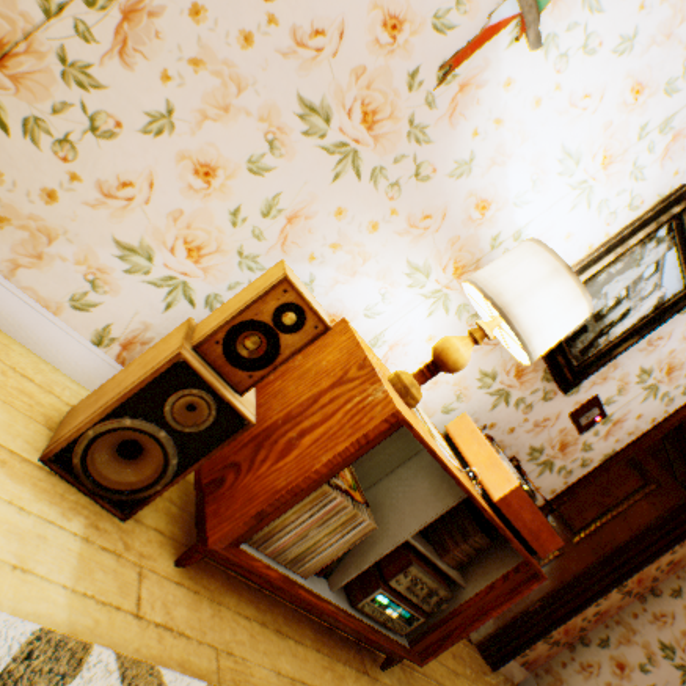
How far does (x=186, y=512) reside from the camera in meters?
2.11

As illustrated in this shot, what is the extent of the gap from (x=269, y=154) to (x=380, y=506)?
5.30 feet

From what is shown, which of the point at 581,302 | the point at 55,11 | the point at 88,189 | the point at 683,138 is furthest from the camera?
the point at 683,138

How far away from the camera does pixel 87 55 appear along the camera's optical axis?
149cm

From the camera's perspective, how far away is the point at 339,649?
2.47m

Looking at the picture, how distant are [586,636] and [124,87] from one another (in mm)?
5690

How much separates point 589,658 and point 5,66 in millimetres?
5912

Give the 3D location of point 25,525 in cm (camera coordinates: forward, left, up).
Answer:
(144, 87, -50)

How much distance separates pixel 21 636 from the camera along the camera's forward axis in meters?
1.23

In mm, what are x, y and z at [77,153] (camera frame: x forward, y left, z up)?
(1620, 850, 616)

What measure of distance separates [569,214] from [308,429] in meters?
1.55

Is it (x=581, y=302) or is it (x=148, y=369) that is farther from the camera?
(x=581, y=302)

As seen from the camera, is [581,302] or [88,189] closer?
[88,189]

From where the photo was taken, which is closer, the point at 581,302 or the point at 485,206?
the point at 581,302

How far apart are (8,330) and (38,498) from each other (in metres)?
0.67

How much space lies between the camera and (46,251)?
1755 mm

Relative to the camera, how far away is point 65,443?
1.62m

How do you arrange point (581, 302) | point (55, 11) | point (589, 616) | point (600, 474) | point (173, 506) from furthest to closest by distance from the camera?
point (589, 616), point (600, 474), point (173, 506), point (581, 302), point (55, 11)

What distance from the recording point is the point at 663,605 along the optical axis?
15.2 ft

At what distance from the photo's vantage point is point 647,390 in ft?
10.3

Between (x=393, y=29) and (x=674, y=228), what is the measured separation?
1761 mm

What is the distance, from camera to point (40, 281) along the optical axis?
1.80m

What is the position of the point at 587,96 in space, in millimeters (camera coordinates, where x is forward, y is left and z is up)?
(1985, -1014, 1021)
